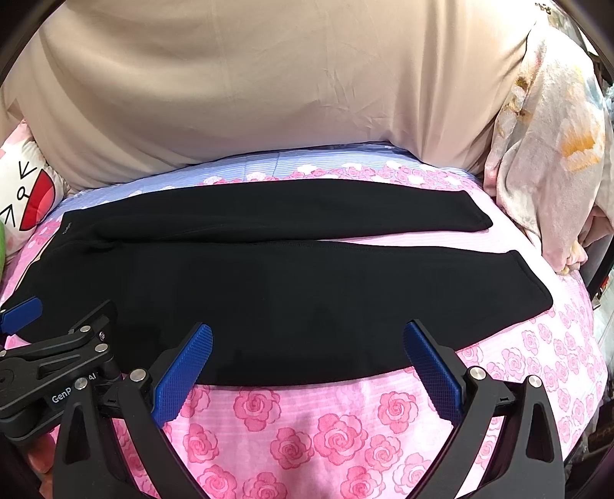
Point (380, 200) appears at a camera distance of 341 mm.
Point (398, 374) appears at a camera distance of 160 mm.
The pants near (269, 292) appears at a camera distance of 217 mm.
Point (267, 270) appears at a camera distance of 237 mm.
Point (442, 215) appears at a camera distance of 330 mm.
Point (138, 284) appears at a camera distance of 208 mm.
